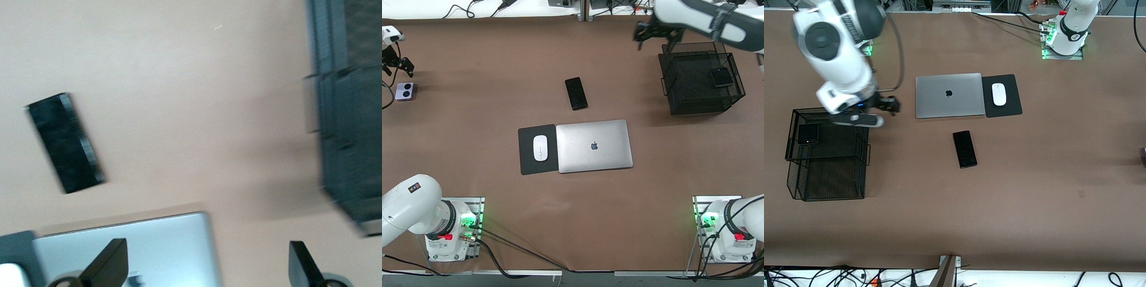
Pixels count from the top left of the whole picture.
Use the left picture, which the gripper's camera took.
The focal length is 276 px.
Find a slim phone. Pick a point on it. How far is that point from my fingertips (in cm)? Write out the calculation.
Where the fingertips would meet: at (211, 247), depth ~ 16.4 cm
Slim phone: at (64, 143), depth ~ 45.0 cm
Ahead = object depth - fingertip depth = 45.0 - 16.4 = 28.6 cm
Right of the fingertips ~ -26.0 cm
Down from the fingertips ~ -6.7 cm
Total distance = sqrt(ahead**2 + right**2 + down**2) = sqrt(28.6**2 + (-26.0)**2 + (-6.7)**2) = 39.2 cm
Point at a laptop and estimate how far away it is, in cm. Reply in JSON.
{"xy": [135, 268], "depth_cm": 49.2}
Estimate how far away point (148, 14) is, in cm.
41.6
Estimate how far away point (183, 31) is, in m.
0.42
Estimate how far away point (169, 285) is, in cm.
50.0
